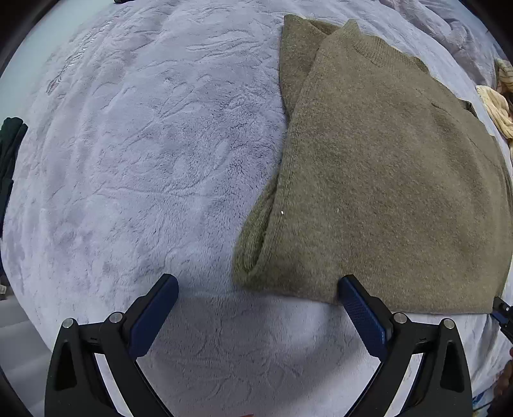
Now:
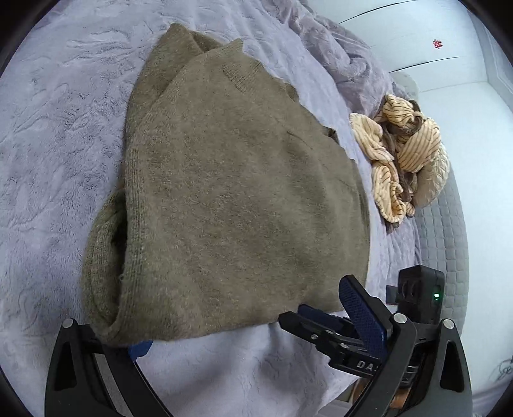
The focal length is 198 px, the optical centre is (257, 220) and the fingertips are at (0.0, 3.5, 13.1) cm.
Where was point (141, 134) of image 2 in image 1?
[300, 108]
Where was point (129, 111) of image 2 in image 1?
[283, 90]
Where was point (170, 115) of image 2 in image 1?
[323, 88]
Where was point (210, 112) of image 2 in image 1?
[361, 85]
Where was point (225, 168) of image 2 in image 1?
[389, 138]
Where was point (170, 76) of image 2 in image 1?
[309, 58]
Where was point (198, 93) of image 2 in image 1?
[344, 68]
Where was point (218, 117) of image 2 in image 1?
[370, 90]
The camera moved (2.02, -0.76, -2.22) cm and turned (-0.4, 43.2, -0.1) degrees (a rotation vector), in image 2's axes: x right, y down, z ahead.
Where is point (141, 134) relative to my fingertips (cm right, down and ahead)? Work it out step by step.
In image 1: (300, 108)
Lens distortion: too large to triangulate
Estimated depth: about 11.1 cm
Right of the camera: about -8.1 cm
Down from the camera: about -5.9 cm
From the fingertips = (right, down, depth) - fingertips = (-8.1, -5.9, 11.1) - (0.0, 3.5, 13.1) = (-8.1, -9.4, -2.0) cm
Is that point where the fingertips would close? no
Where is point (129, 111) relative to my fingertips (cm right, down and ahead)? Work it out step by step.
In image 1: (283, 90)
Lens distortion: too large to triangulate
Estimated depth: about 12.0 cm
Right of the camera: about -10.7 cm
Down from the camera: about -9.0 cm
From the fingertips = (right, down, depth) - fingertips = (-10.7, -9.0, 12.0) - (0.0, 3.5, 13.1) = (-10.7, -12.5, -1.1) cm
Is that point where the fingertips would close? no
